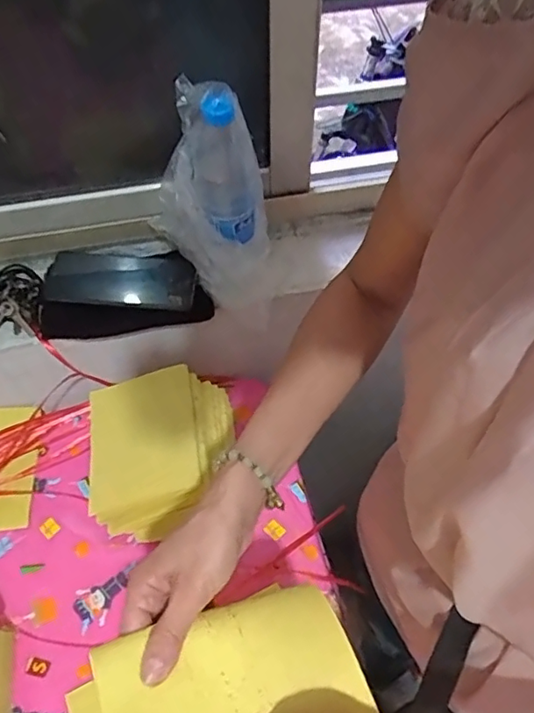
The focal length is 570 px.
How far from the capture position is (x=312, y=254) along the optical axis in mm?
728

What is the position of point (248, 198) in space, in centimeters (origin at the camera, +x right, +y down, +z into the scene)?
(-2.0, -16.8, 60.4)

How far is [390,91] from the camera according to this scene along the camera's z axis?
77.6cm

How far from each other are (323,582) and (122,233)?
1.516 ft

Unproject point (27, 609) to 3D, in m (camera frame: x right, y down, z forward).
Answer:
(-0.253, 0.268, 0.600)

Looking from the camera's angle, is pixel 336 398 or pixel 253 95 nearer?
pixel 336 398

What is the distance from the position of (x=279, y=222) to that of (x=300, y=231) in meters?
0.036

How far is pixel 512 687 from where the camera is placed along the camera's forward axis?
16.04 inches

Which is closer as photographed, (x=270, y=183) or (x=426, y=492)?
(x=426, y=492)

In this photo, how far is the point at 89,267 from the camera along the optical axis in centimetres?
68.8

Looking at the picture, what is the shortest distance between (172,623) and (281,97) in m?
0.508

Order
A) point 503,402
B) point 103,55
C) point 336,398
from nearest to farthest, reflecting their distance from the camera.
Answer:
point 503,402, point 336,398, point 103,55

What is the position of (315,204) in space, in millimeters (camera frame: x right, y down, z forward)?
(60, -190, 710)

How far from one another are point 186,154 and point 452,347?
15.24 inches

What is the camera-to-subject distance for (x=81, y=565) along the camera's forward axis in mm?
625

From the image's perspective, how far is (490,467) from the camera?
0.259m

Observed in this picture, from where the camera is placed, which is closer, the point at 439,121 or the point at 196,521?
the point at 439,121

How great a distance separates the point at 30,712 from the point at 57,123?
0.916 meters

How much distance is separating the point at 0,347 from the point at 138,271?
183 mm

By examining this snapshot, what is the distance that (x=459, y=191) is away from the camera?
0.940 ft

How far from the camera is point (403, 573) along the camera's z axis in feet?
1.536

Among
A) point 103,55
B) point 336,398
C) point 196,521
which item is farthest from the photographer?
point 103,55

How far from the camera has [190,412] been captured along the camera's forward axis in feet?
2.022
